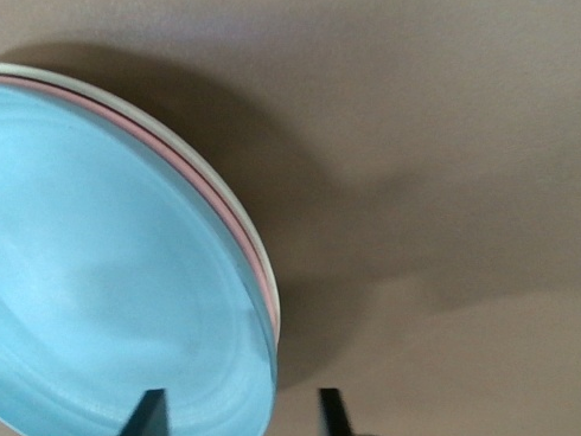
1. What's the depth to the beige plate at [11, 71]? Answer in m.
Around 0.156 m.
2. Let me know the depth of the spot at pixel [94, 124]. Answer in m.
The camera is 0.139 m from the spot at pixel [94, 124].
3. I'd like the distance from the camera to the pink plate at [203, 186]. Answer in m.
It's 0.151 m away.
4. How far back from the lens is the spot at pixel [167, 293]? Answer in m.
It's roughly 0.212 m from the lens.
